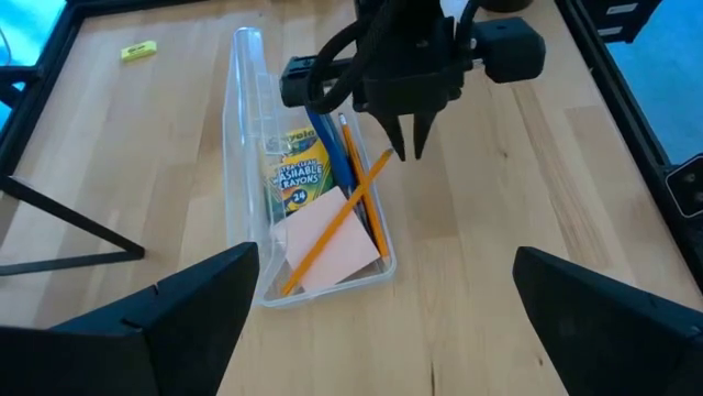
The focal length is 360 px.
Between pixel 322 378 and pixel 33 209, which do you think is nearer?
pixel 322 378

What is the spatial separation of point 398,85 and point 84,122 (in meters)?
0.472

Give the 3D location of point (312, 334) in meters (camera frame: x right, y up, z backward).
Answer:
(-0.037, -0.119, -0.315)

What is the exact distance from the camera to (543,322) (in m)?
0.093

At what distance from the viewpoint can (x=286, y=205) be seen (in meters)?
0.351

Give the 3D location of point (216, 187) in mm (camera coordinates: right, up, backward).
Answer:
(-155, 15, -399)

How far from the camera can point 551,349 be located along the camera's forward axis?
0.292 feet

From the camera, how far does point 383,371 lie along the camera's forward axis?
29.5 cm

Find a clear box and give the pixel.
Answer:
(247, 165)

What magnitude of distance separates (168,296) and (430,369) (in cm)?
27.2

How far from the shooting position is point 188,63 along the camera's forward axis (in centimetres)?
50.2

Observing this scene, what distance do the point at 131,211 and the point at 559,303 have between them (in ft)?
1.420

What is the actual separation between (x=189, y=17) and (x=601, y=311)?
65.1cm

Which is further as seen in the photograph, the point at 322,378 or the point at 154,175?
the point at 154,175

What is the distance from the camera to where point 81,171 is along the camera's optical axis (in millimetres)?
432

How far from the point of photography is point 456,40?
0.659 feet

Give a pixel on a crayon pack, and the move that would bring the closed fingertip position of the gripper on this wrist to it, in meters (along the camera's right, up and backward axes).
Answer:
(299,165), offset (-0.067, 0.056, -0.256)

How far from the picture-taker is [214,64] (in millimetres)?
495

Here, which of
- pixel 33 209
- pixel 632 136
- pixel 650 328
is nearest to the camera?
pixel 650 328
